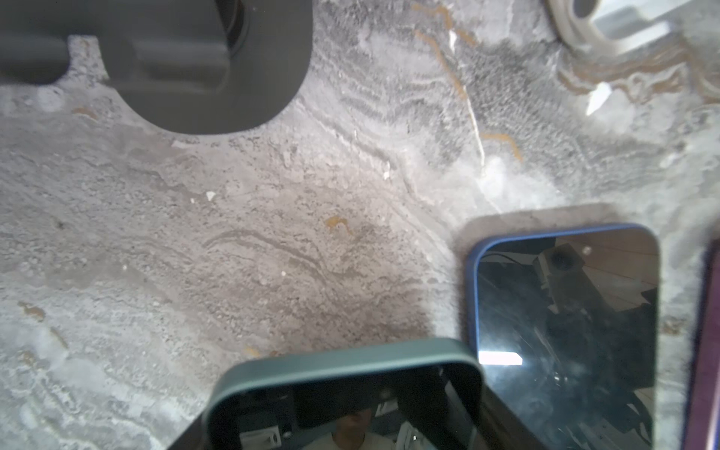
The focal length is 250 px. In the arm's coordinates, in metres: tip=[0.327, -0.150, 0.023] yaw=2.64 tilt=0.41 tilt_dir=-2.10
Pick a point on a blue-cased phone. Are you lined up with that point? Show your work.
Blue-cased phone: at (564, 331)
Spot straight below the gripper: (350, 357)
Gap right in the picture ≈ 0.086 m
Gap up in the picture ≈ 0.014 m
Picture right, in the arm's axes = (cos(yaw), sin(yaw)) = (cos(2.64), sin(2.64)) = (-0.877, 0.481)
Picture up, in the arm's axes = (-sin(yaw), cos(yaw)) = (-0.481, -0.877)
Move = gap right * picture right + gap up * picture up = 0.086 * (-0.877, 0.481) + 0.014 * (-0.481, -0.877) = (-0.082, 0.029) m
New position = tip + move = (0.327, -0.150) + (-0.082, 0.029) = (0.245, -0.121) m
Distance to move = sqrt((-0.082)^2 + 0.029^2) = 0.087 m
Lined up (within 0.02 m)? 0.087 >= 0.02, so no
